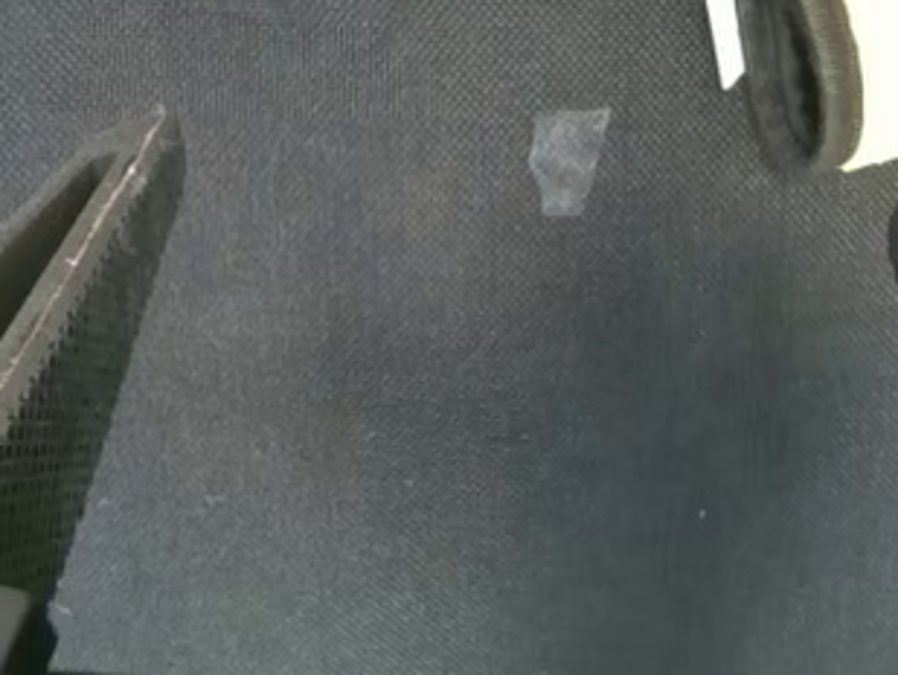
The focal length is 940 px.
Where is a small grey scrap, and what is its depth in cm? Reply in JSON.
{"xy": [565, 129], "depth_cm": 22.3}
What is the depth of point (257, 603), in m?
0.229
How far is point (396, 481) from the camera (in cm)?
23.0
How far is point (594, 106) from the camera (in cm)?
22.3
